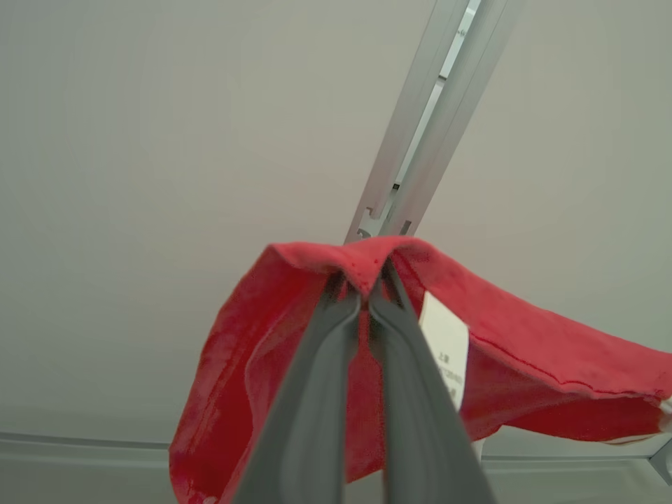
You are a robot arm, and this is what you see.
The depth of the metal rail at pixel (425, 118) is 33.3cm.
Measured from the camera, the spot at pixel (304, 86) is 30.8cm away.
The range from the camera to the pale wall at pixel (78, 174) is 32.5cm.
From where the picture was taken, the spot at pixel (297, 227) is about 37.6cm away.
From the viewpoint of this photo, the spot at pixel (183, 237) is 36.8cm away.
The z-distance from the camera to the spot at pixel (286, 176) is 34.8cm.
